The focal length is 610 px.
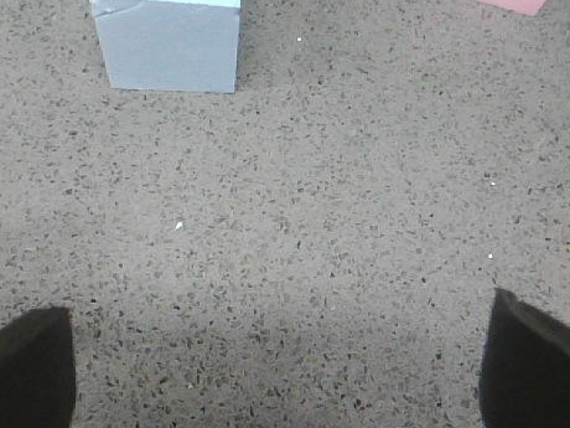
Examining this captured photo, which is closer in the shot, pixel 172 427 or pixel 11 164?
pixel 172 427

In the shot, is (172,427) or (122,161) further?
(122,161)

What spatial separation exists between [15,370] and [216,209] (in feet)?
0.619

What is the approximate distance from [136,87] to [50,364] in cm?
21.7

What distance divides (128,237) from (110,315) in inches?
1.35

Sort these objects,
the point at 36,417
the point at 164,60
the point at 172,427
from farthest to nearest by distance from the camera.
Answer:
the point at 164,60 > the point at 172,427 > the point at 36,417

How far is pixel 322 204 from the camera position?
280 mm

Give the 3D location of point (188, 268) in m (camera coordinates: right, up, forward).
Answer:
(-0.041, -0.023, 0.259)

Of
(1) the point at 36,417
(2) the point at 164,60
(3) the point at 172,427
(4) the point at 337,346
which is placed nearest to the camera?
(1) the point at 36,417

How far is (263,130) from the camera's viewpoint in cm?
29.2

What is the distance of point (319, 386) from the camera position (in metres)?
0.246

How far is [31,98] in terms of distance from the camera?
0.283 metres

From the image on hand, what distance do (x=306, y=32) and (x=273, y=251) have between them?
12.5cm

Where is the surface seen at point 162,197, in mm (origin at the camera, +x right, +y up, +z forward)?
(-55, 7, 271)

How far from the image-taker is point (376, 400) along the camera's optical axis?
0.809ft

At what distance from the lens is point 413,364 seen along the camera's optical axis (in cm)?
25.4

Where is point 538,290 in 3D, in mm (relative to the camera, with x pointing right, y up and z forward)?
(113, -34, 275)

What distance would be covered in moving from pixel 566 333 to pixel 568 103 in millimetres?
268

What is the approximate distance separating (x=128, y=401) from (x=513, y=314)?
177 mm

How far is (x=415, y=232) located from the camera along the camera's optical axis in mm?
280

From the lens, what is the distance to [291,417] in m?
0.240

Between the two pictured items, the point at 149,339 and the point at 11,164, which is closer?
the point at 149,339

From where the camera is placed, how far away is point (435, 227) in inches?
11.11
